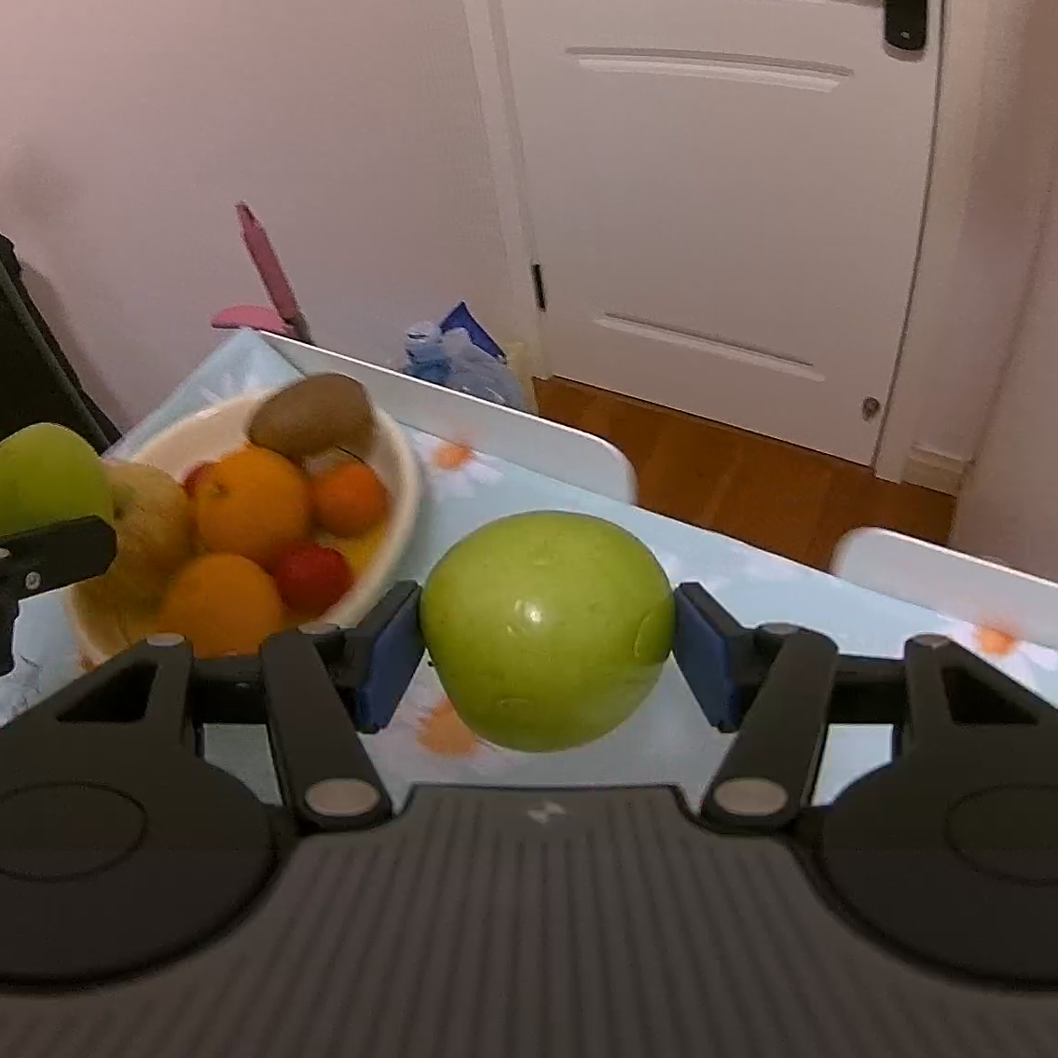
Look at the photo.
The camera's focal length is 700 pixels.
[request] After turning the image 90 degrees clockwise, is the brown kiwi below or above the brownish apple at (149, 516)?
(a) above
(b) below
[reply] (b)
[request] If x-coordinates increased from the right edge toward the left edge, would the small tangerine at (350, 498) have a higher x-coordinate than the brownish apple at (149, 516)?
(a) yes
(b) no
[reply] (b)
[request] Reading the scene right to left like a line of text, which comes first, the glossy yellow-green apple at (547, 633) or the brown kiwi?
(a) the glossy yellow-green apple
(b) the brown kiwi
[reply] (a)
